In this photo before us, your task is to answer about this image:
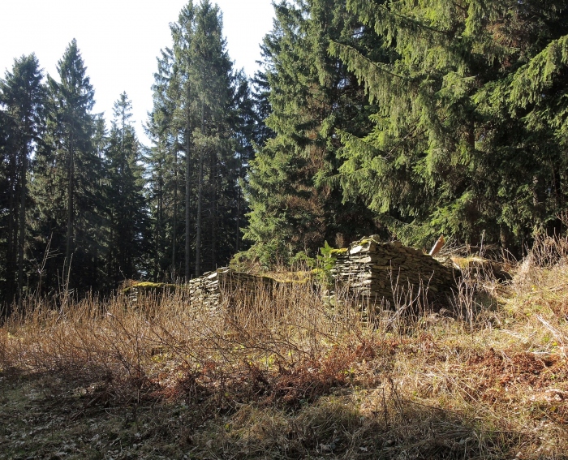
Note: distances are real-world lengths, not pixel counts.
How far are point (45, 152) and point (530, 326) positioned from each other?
23.0 metres

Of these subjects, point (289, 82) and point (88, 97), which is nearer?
point (289, 82)

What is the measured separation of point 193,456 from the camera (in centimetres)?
326

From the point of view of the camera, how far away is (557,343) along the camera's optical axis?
11.6 feet

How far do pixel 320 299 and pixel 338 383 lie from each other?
202cm

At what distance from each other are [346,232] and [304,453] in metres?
10.00

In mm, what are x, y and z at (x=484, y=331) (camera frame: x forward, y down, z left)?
(4289, 1154, -2276)

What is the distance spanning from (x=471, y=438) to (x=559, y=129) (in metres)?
6.20

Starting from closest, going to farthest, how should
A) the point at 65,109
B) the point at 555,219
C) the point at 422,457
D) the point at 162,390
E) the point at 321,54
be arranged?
the point at 422,457 → the point at 162,390 → the point at 555,219 → the point at 321,54 → the point at 65,109

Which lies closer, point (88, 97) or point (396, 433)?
point (396, 433)

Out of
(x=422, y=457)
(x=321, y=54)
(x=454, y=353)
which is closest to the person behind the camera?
(x=422, y=457)

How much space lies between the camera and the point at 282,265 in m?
11.4

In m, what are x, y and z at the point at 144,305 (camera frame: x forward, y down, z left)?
(7.62, 1.53, 2.83)

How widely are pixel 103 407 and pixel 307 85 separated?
12.1 meters

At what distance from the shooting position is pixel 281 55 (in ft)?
49.6

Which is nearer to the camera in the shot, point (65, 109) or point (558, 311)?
point (558, 311)

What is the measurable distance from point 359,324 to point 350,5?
6.69m

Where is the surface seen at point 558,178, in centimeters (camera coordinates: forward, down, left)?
(694, -96, -506)

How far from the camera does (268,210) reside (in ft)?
44.8

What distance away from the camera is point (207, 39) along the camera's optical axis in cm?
2120

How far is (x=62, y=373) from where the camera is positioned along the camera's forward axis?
578cm

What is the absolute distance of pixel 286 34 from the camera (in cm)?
1608

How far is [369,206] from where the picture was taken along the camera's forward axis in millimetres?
9414
